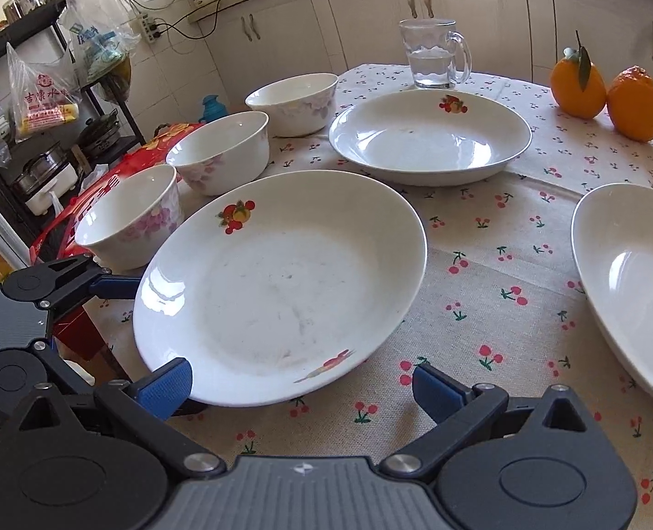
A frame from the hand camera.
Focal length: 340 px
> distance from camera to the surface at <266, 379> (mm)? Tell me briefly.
Measured from the camera, the surface at <266, 379> is 166 mm away.
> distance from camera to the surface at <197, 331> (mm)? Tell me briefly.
Measured from the camera, the surface at <197, 331> is 201 mm away.
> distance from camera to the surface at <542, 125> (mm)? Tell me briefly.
Measured from the camera, the surface at <542, 125> is 307 mm away.
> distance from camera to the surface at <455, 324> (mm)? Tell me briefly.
Measured from the camera, the surface at <455, 324> is 174 mm away.
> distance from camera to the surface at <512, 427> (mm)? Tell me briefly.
Measured from the camera, the surface at <512, 427> is 77 mm away.
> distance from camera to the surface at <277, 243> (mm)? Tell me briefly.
Measured from the camera, the surface at <277, 243> is 243 mm away.
